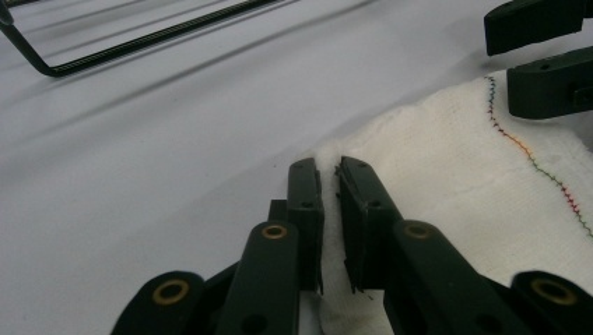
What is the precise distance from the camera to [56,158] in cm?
11.4

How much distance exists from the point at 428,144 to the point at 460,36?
0.123 meters

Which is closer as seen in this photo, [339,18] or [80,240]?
[80,240]

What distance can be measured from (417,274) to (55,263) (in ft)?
0.360

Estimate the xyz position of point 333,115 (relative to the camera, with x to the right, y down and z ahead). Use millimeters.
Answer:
(17, -25, 143)

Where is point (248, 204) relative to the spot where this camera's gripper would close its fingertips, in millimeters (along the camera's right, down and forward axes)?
(-28, 7, 3)

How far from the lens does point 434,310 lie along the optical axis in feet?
0.163

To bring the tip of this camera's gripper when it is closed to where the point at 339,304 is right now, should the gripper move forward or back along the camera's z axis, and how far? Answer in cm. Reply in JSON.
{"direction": "back", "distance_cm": 3.0}

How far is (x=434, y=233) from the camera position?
6.4 cm

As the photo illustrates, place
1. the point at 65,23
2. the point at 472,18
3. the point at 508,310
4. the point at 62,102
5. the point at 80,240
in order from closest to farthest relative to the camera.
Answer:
the point at 508,310 < the point at 80,240 < the point at 62,102 < the point at 65,23 < the point at 472,18

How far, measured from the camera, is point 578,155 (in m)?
0.109

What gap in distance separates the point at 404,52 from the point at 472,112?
0.073 metres

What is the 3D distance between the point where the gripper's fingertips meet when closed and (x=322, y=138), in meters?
0.030

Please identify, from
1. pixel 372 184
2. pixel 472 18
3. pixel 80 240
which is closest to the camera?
pixel 372 184

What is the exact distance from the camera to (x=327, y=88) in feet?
0.495

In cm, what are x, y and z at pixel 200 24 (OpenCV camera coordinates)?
(-5.0, -7.5, 15.7)

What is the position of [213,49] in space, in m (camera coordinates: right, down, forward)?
(-0.042, -0.059, 0.152)

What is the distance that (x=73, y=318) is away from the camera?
0.301ft

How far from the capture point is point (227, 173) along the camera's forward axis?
0.399 ft

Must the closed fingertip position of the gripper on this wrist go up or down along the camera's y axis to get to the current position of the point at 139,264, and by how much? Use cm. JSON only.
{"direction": "down", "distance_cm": 2.5}

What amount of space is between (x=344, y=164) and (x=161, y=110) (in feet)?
0.277

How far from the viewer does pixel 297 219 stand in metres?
0.075

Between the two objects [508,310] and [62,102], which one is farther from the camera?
[62,102]

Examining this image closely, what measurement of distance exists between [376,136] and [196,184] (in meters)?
0.070

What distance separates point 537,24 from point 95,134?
0.212 m

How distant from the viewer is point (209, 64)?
147 millimetres

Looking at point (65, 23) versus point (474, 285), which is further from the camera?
point (65, 23)
